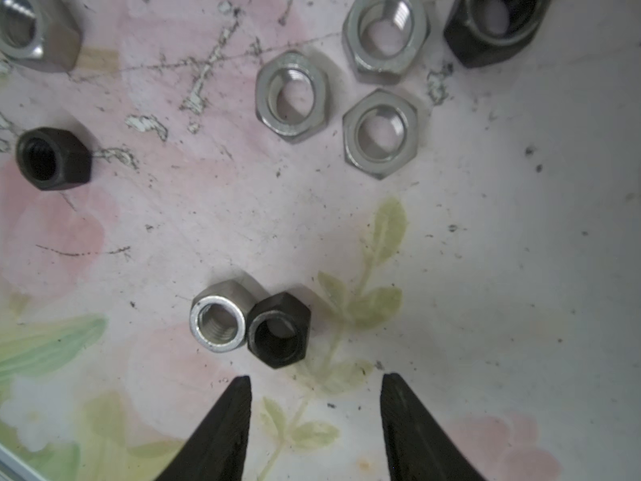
the silver nut seen at (x=289, y=67) grasp width	2.7cm.
range the silver nut seen at (x=289, y=67) to the black nut seen at (x=53, y=159)	10.0cm.
